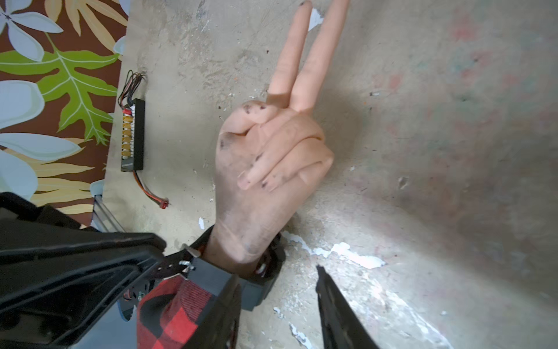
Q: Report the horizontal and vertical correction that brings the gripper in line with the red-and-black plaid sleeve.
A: left 8.6cm, then down 7.5cm
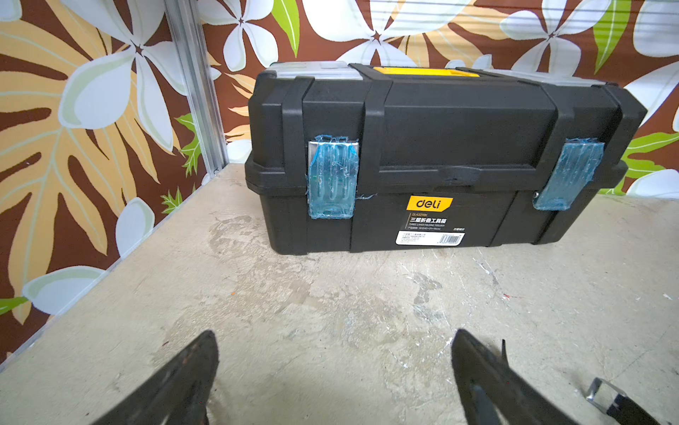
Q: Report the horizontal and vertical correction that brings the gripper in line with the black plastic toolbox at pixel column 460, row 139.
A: right 11.8cm, then up 4.1cm
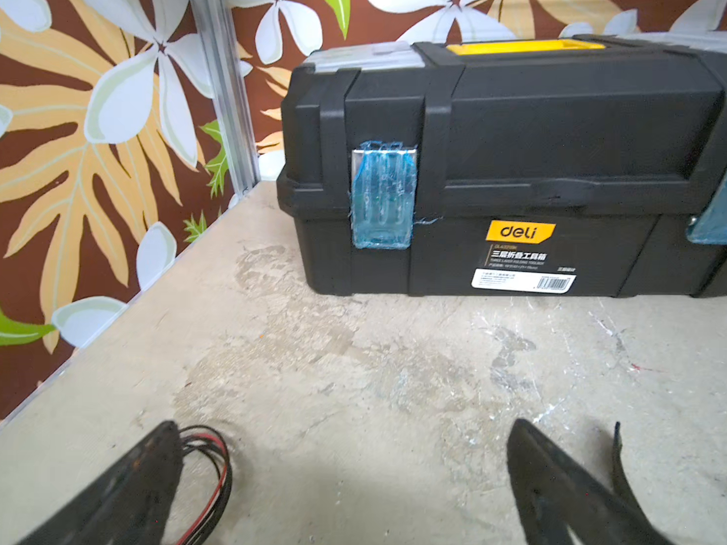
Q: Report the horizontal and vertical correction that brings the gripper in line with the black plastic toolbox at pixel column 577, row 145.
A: right 15.7cm, then up 4.5cm
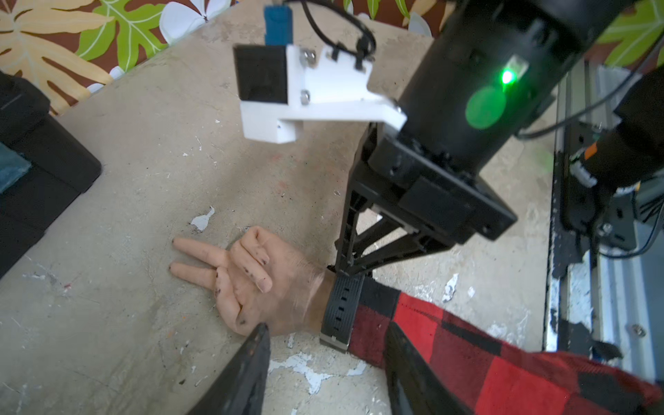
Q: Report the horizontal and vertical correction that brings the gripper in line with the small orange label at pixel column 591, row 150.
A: right 34.3cm, then up 0.9cm
